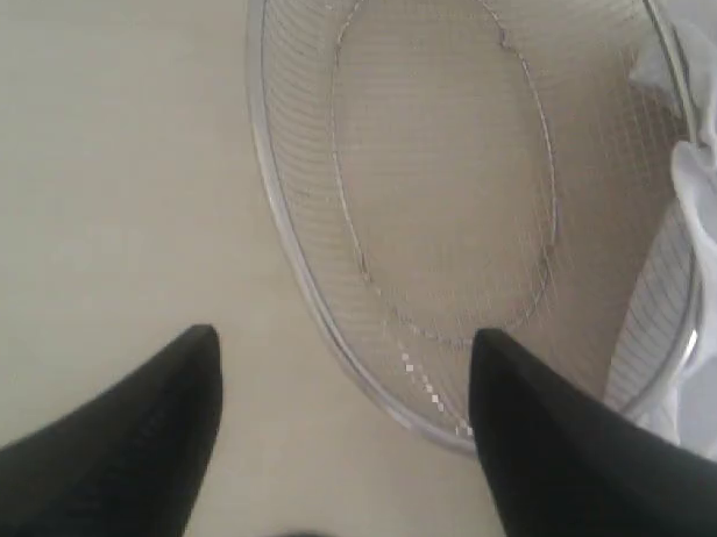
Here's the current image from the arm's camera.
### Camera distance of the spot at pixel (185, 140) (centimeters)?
30.6 centimeters.

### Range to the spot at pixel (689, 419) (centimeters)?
31.5 centimeters.

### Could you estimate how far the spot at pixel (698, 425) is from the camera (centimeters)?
31.5 centimeters.

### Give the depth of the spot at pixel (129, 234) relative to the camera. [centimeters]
29.1 centimeters.

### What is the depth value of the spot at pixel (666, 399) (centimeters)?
31.5 centimeters.

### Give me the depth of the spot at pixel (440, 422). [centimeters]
29.5 centimeters.

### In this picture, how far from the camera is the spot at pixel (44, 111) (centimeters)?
30.0 centimeters.

